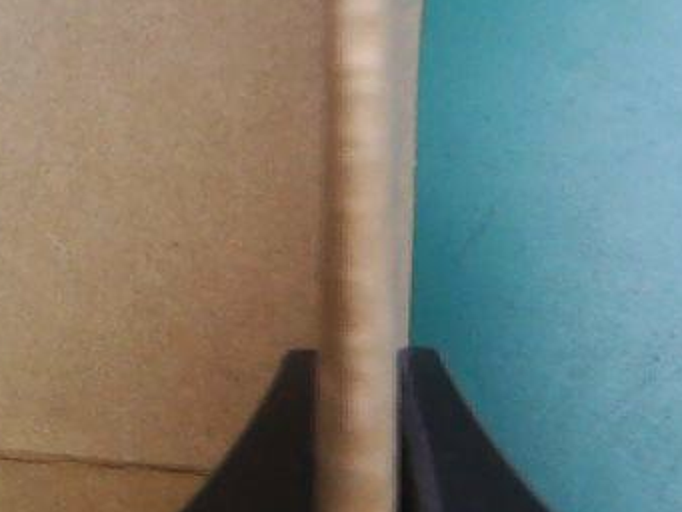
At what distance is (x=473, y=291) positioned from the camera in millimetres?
382

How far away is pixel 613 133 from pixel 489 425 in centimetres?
12.2

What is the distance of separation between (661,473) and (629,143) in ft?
0.400

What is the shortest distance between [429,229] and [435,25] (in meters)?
0.089

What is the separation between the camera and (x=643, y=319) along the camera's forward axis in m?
0.366

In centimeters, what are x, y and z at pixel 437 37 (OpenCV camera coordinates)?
(4.0, -9.2, 40.7)

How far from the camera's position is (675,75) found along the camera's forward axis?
0.383 meters

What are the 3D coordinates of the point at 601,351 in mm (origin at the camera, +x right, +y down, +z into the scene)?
(95, 34, 367)

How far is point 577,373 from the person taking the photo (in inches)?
14.46

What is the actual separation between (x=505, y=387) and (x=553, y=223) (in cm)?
6.5

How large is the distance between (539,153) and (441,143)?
0.129 ft

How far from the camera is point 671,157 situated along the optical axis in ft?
1.235

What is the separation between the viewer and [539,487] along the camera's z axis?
362 millimetres

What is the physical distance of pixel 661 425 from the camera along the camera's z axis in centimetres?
35.8

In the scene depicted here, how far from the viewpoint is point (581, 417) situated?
0.364 metres

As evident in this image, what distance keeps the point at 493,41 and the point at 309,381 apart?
31.8 cm

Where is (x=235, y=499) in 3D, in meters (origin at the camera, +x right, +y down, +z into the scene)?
(-0.009, 0.021, 0.087)

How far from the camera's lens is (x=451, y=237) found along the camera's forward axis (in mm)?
388
